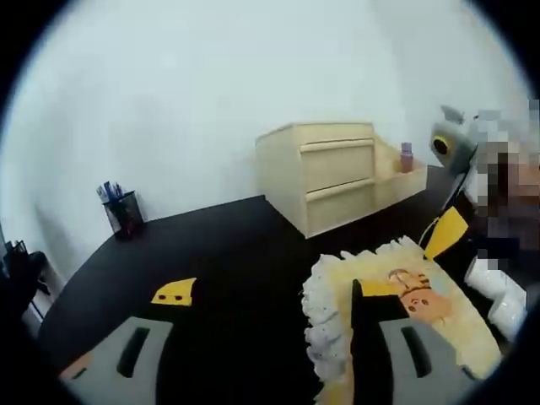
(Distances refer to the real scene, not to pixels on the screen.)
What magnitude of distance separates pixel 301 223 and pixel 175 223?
298mm

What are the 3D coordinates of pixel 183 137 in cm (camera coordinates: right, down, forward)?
(-22.6, -16.4, 38.8)

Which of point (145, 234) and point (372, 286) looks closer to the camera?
point (372, 286)

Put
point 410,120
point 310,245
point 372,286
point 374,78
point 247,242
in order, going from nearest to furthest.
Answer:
point 372,286
point 310,245
point 247,242
point 374,78
point 410,120

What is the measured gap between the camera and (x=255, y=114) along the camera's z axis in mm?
426

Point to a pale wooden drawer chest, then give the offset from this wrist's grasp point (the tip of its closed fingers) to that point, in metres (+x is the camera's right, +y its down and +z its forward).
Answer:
[325,169], offset (0.067, -0.092, 0.090)

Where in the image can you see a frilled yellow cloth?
[439,311]

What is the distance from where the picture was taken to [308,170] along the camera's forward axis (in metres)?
0.21

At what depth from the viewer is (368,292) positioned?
0.08 meters

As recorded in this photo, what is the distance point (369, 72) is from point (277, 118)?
46.4cm

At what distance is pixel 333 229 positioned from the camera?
240 millimetres

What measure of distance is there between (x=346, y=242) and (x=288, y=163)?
126mm

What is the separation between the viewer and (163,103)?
345mm

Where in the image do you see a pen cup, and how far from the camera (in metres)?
(123, 213), 0.310 metres

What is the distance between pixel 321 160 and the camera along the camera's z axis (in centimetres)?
20.9

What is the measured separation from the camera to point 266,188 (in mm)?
399

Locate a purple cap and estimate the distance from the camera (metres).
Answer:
(405, 157), 0.314 metres

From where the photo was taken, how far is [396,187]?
0.883 ft

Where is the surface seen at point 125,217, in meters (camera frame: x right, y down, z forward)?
(-0.351, 0.036, 0.314)

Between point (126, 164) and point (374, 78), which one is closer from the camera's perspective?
point (126, 164)

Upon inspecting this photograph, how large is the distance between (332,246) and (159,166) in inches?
17.04
